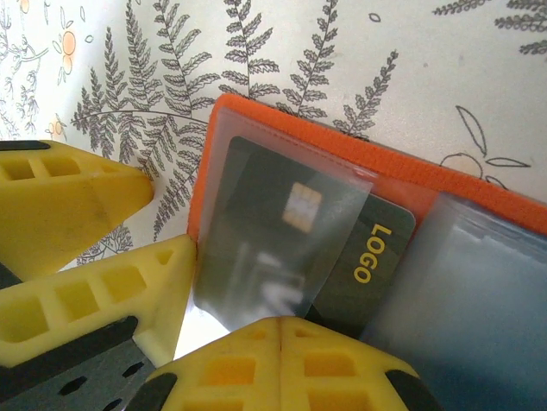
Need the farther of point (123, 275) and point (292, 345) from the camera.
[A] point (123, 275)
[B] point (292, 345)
A
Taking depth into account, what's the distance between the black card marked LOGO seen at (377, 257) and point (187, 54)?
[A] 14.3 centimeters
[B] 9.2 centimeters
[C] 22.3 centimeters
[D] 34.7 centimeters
B
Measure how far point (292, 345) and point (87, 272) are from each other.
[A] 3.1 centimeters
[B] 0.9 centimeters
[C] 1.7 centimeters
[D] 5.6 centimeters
D
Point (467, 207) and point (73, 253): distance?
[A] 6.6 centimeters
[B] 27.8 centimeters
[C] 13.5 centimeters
C
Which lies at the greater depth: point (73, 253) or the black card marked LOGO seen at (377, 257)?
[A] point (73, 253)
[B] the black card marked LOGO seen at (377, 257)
A
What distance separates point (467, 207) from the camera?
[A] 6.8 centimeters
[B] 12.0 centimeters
A
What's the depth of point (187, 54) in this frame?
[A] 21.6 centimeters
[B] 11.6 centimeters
B
